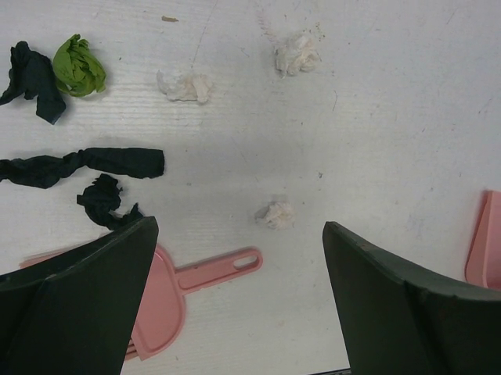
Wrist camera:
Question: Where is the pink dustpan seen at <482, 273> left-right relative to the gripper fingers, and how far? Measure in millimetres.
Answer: right: 260 millimetres

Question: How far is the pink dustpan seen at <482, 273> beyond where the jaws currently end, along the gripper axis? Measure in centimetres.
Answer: 6.4 centimetres

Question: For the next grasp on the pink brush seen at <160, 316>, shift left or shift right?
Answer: left

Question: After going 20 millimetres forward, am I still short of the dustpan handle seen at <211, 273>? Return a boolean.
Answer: true

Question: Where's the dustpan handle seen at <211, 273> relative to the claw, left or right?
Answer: left

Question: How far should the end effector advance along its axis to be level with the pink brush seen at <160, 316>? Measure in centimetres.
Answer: 0.5 centimetres

